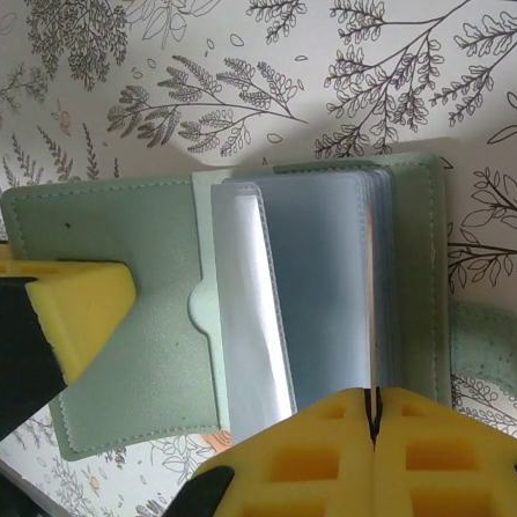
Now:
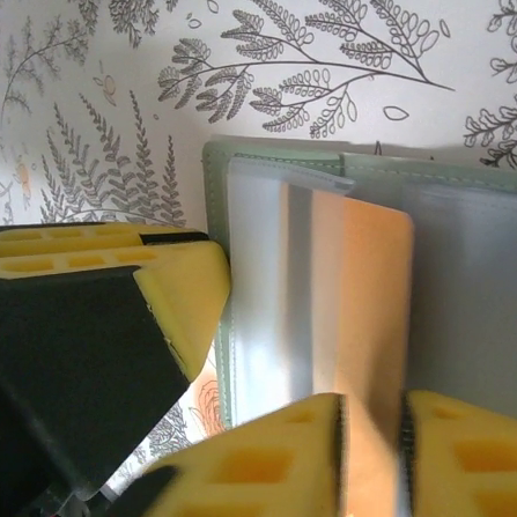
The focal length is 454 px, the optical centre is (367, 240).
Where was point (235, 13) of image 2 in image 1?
[168, 69]
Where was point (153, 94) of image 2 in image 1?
[103, 126]
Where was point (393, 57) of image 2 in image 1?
[272, 101]
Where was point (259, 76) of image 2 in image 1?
[185, 114]
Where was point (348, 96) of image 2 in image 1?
[245, 127]
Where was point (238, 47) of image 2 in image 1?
[170, 93]
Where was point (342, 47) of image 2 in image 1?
[240, 95]
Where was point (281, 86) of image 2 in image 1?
[200, 120]
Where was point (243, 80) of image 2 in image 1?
[173, 116]
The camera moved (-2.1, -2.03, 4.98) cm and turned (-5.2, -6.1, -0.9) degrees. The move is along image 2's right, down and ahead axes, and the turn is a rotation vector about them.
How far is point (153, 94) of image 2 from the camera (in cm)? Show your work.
Match in image 1: (103, 126)
Lens distortion: small
With the camera's turn undone = (103, 126) rotated by (5.2, 6.1, 0.9) degrees = (160, 85)
Disparity in y = 85 - 94 = -9 px, too small to triangulate
Estimated depth: about 15.8 cm
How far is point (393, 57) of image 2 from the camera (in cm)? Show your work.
Match in image 1: (272, 101)
Lens distortion: small
With the camera's turn undone = (272, 101) rotated by (5.2, 6.1, 0.9) degrees = (322, 56)
Disparity in x = 322 - 393 = -71 px
Pixels from centre = 322 - 367 = -45 px
Depth = (focal length * move right - pixels from centre * move ahead) / disparity = (454 * (-2.1) - (-45) * 4.98) / (-71) = (-953.4 - (-224.1)) / (-71) = -729.3 / (-71) = 10.3 cm
